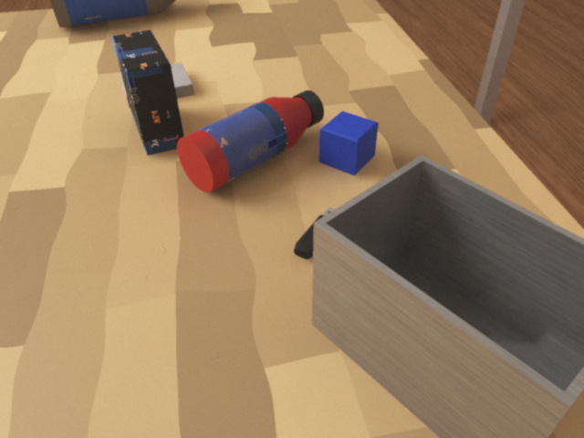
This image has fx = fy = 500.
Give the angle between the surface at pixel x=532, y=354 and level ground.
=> 0°
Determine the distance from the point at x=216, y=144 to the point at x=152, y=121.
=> 8 cm
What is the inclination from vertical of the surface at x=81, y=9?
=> 12°
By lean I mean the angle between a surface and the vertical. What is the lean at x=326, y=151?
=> 0°
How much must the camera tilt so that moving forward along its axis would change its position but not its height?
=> 42°
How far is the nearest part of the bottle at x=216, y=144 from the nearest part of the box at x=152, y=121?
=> 3 cm
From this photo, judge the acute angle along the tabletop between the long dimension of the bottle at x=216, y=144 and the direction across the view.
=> 44°
